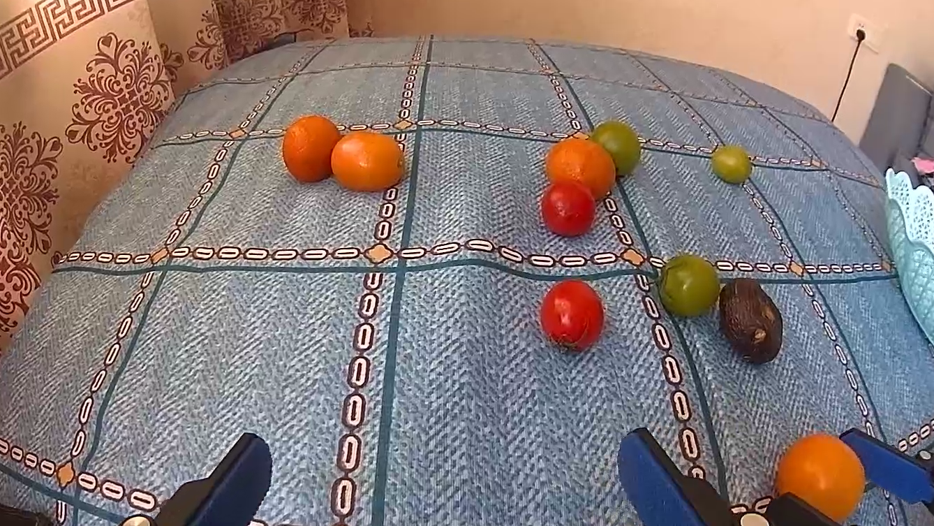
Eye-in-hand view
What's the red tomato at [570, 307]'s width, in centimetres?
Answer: 2.6 centimetres
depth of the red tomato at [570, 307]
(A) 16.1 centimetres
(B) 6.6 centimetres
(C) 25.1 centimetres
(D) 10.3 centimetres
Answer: A
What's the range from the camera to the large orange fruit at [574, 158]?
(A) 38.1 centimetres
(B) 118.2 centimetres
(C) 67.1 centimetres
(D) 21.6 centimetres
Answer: D
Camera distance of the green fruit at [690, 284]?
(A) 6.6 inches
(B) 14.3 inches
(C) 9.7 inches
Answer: A
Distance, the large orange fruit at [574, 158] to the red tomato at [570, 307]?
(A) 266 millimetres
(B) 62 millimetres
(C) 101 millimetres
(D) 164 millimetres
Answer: C
